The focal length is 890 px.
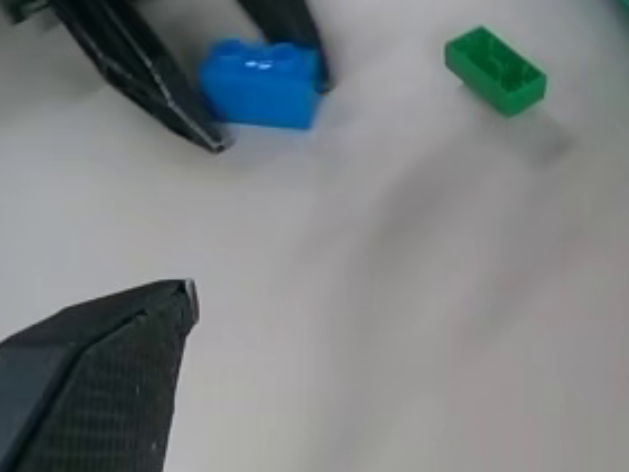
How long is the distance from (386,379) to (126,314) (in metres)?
0.146

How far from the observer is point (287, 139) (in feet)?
0.912

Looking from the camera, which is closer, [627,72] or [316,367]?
[316,367]

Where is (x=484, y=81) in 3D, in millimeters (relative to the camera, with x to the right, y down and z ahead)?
(53, -48, 271)

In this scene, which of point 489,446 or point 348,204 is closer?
point 489,446

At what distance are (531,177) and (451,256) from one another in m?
0.038

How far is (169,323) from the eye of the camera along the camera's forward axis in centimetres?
9.2

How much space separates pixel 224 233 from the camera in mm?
258

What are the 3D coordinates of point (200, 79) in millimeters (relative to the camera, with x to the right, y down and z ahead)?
(-33, -47, 272)

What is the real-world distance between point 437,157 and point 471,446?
0.313ft

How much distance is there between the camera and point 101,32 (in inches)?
11.11

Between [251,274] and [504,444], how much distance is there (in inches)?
3.30

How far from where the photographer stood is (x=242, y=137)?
280mm

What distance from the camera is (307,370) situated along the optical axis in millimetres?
229

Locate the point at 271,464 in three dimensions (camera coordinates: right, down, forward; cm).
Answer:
(-1.0, 5.4, 21.3)

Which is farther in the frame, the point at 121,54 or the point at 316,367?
the point at 121,54

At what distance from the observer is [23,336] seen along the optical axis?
0.081 m

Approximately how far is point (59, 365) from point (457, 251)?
0.182m

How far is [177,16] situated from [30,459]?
26.9 centimetres

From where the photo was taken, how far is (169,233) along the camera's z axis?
260 mm

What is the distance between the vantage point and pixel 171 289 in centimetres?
9.4
